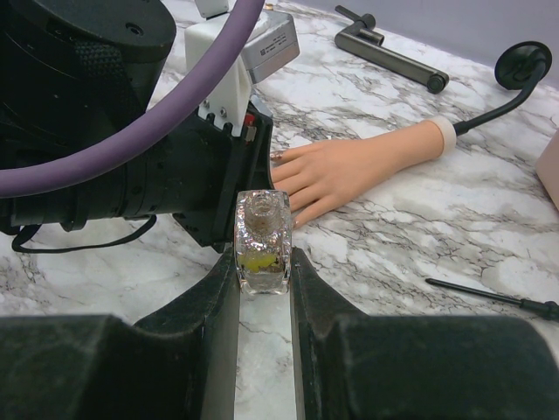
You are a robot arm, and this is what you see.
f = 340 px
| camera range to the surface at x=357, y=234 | 35.0 centimetres |
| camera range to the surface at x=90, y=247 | 33.1 centimetres |
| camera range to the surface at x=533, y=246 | 34.6 centimetres |
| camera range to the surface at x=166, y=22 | 13.6 centimetres |
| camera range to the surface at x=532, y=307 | 29.4 centimetres |
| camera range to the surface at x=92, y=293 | 30.4 centimetres |
